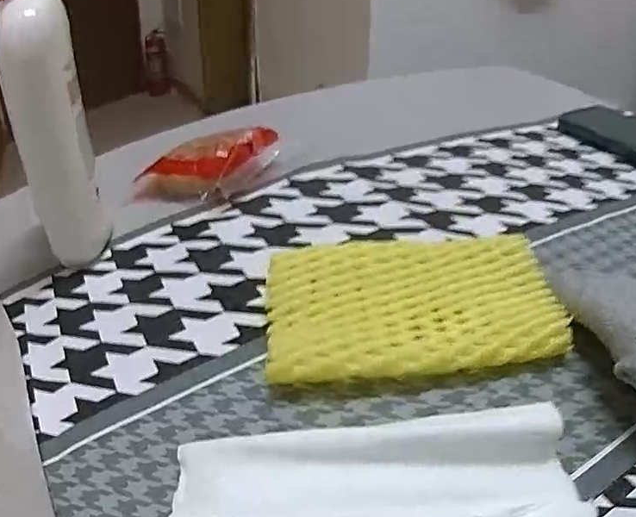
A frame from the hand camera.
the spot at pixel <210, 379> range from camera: 0.19 meters
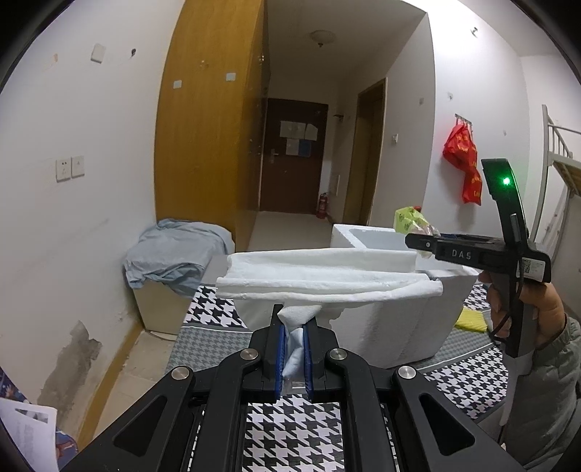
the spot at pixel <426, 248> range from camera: 0.22 meters
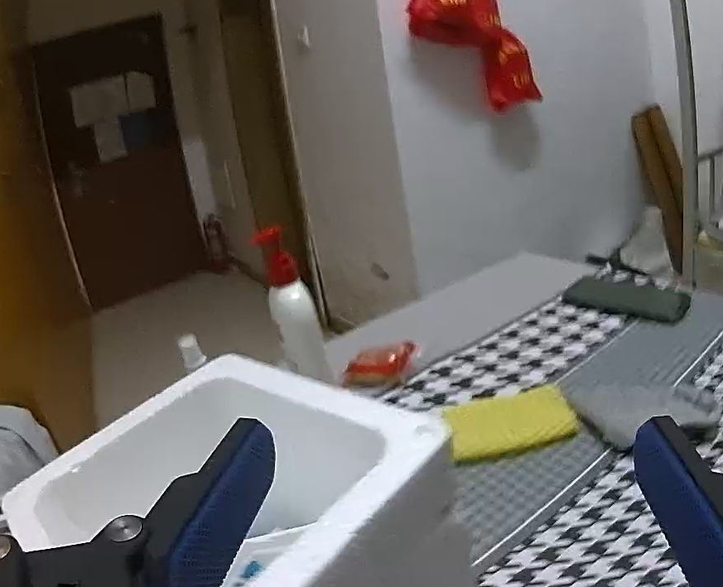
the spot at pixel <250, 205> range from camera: 3.01 meters
